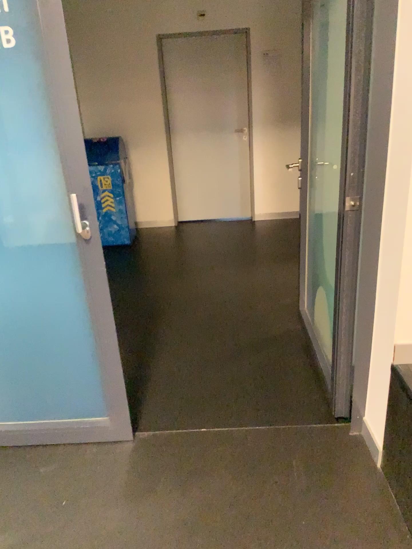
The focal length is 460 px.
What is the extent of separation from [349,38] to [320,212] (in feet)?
3.89

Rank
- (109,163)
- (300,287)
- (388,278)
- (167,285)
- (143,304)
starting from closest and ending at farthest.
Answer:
1. (388,278)
2. (300,287)
3. (143,304)
4. (167,285)
5. (109,163)

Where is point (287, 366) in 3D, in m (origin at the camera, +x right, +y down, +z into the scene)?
(0.46, 0.55, 2.56)

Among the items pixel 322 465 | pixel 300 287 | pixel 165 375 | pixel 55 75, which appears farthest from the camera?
pixel 300 287

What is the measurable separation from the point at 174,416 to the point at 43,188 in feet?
3.97

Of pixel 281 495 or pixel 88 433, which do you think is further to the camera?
pixel 88 433

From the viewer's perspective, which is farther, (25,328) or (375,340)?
(25,328)

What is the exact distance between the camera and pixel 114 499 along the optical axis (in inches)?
69.0

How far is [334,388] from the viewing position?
2068 millimetres

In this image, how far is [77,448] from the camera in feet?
6.62

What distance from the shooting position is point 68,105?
1.50 meters

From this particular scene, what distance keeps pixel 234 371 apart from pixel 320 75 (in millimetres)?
1662

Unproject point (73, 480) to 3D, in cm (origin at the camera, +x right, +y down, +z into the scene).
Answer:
(-53, 86, 185)

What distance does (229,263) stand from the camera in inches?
163

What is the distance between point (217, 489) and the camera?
1765mm

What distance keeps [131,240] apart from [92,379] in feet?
9.89

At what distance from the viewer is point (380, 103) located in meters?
1.51

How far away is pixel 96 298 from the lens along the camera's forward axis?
5.81ft

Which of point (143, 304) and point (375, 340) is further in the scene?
point (143, 304)

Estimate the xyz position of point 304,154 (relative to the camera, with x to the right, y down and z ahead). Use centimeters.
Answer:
(55, -63, 251)

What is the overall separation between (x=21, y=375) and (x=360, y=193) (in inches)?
62.6

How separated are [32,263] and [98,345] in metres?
0.42

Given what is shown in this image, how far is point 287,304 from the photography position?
10.8 feet
